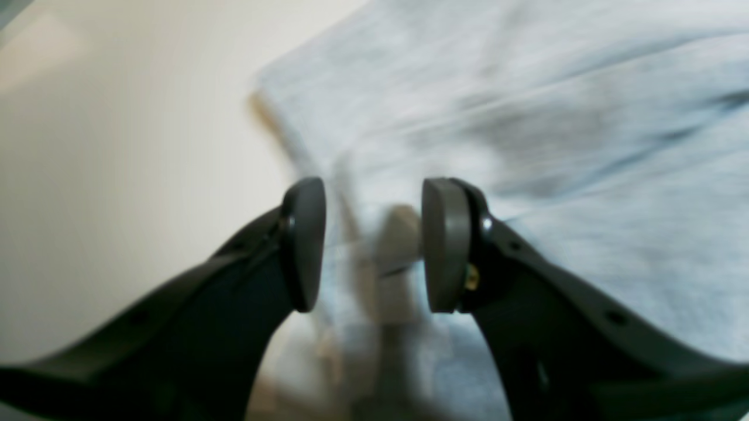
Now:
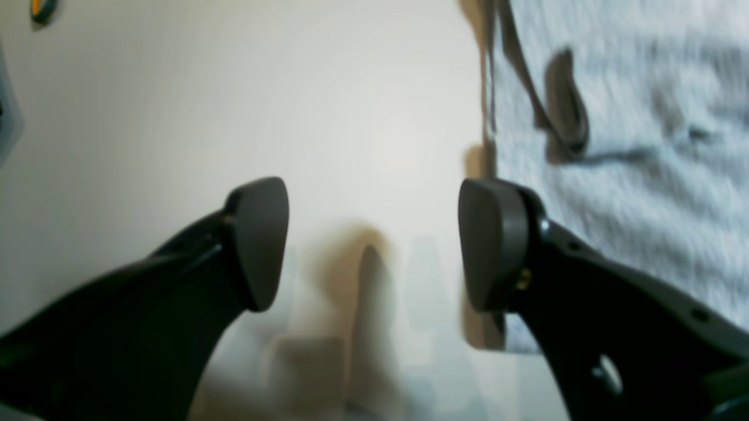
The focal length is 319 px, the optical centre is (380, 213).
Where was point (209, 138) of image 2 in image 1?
[98, 277]
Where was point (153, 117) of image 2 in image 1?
[52, 262]
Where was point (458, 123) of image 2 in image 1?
hidden
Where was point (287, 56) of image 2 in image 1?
[143, 188]
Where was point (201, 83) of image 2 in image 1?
[82, 223]
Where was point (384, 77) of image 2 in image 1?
[222, 200]
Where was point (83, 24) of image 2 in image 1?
out of view
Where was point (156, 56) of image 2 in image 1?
[44, 202]
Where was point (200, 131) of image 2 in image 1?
[90, 271]
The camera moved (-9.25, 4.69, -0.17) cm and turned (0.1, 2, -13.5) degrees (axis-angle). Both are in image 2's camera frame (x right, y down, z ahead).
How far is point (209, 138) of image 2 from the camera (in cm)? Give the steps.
In image 1: (98, 277)
Lens distortion: small
Without the rotation = (98, 277) rotated by (-0.1, -2, 13.5) degrees = (70, 209)
Disparity in x = 70 - 209 = -139 px
Pixels from centre = 70 - 380 = -310 px
Depth = (focal length × move right - pixels from centre × move ahead) / disparity = (319 × (-9.25) - (-310) × (-0.17)) / (-139) = (-2950.75 - 52.7) / (-139) = -3003.45 / (-139) = 21.6 cm
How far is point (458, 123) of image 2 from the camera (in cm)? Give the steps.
In image 1: hidden, so can't triangulate
Depth ≈ 15.9 cm
